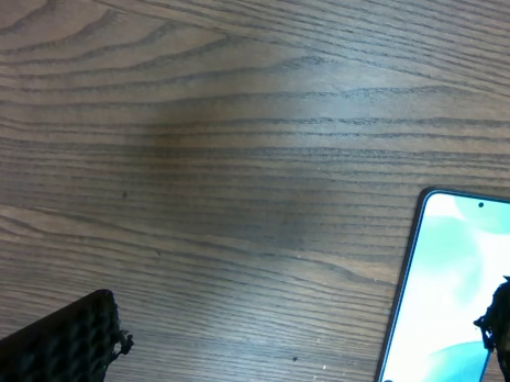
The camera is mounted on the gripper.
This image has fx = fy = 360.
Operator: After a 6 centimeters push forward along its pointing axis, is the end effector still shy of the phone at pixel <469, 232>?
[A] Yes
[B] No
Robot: A
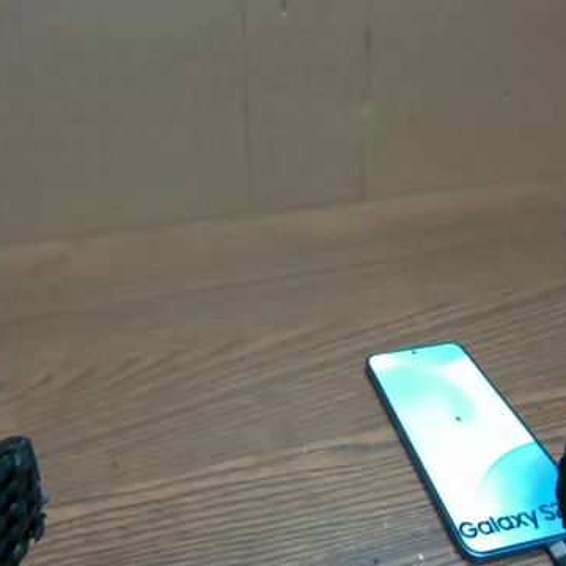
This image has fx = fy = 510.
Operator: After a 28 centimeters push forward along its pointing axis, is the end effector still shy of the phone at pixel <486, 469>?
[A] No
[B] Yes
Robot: A
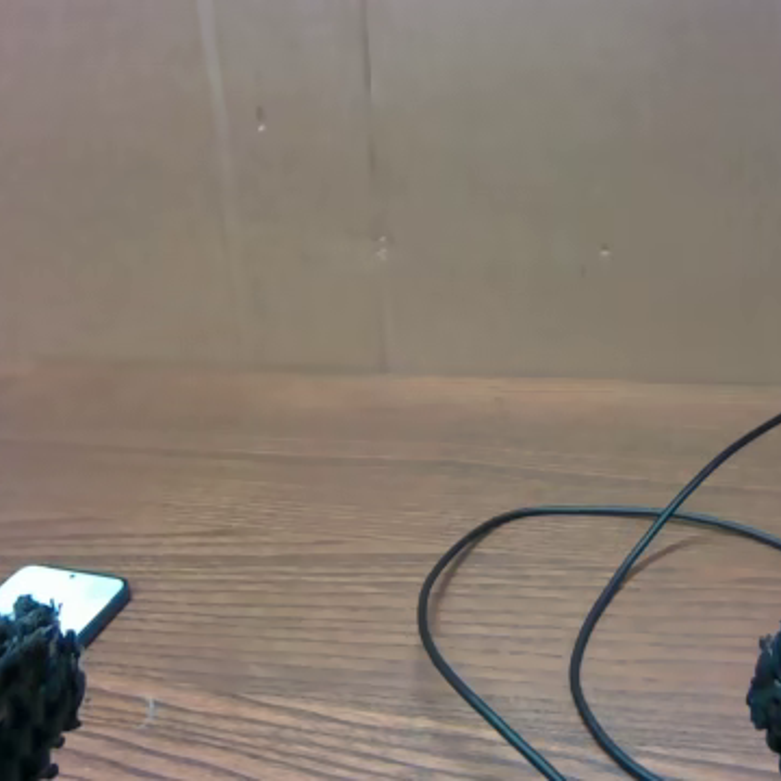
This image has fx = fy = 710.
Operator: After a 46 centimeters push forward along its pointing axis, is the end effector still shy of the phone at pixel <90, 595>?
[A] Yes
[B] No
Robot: B
